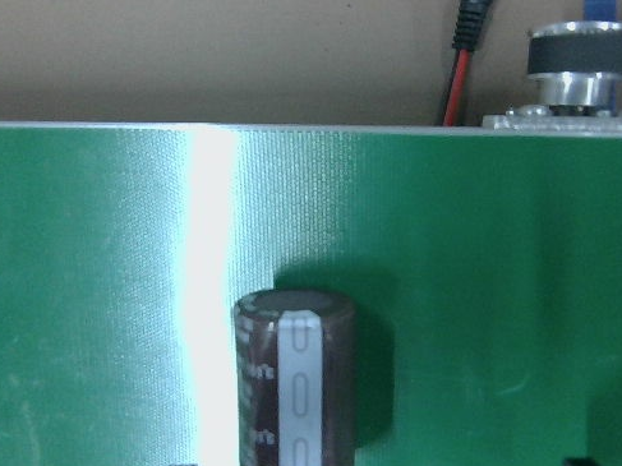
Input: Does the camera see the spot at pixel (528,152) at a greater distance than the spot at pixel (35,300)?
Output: No.
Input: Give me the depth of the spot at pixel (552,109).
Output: 16.8 cm.
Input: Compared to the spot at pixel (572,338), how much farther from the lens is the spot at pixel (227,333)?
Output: 2.4 cm.
